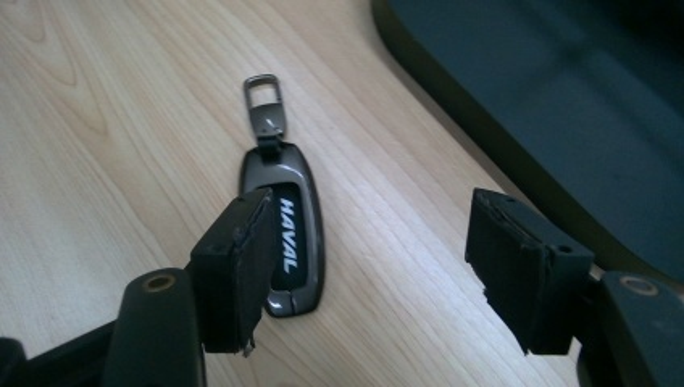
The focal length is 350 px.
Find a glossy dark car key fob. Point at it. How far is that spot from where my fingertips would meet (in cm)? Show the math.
Where the fingertips would meet: at (369, 213), depth ≈ 11.2 cm
Glossy dark car key fob: at (276, 170), depth ≈ 18.2 cm
Forward = object depth - fingertip depth = 18.2 - 11.2 = 7.0 cm
Right of the fingertips ≈ -4.2 cm
Down from the fingertips ≈ -1.8 cm
Total distance = sqrt(forward^2 + right^2 + down^2) = sqrt(7.0^2 + (-4.2)^2 + (-1.8)^2) = 8.4 cm
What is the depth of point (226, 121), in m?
0.207
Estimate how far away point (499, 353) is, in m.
0.179
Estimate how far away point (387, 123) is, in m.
0.210
